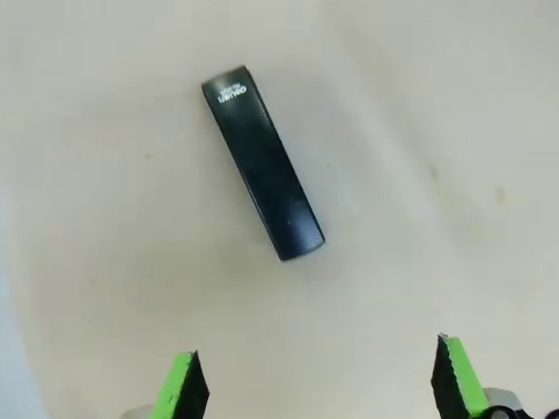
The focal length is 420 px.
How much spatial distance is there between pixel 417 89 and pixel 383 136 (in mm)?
50

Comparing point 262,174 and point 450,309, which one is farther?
point 450,309

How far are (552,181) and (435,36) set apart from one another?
6.98 inches

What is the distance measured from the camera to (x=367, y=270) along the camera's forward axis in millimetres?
300

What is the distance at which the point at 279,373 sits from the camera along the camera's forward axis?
28.7cm

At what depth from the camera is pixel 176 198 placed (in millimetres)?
269

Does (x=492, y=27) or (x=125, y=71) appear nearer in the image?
(x=125, y=71)

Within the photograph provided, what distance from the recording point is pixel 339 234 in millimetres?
294

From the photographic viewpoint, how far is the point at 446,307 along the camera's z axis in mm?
315

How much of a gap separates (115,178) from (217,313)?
4.44 inches

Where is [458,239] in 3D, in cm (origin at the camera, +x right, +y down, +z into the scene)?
(14.4, 2.2, 31.6)

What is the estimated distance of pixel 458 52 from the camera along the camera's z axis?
31.5 cm

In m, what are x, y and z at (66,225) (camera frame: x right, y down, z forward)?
(-0.140, 0.009, 0.253)

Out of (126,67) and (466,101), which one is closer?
(126,67)

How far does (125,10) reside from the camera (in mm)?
257

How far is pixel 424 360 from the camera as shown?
313 millimetres

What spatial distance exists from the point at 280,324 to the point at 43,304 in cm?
16.7

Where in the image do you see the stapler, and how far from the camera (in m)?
(262, 164), 0.258 m
